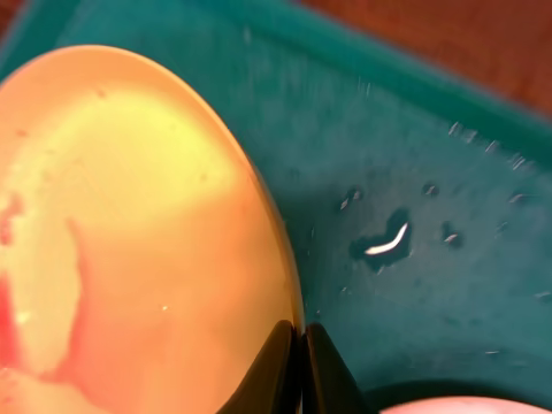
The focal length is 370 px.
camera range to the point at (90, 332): 146 mm
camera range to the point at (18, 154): 152 mm
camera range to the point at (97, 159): 138 mm
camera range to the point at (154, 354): 135 mm
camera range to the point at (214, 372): 125 mm
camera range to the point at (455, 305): 163 mm
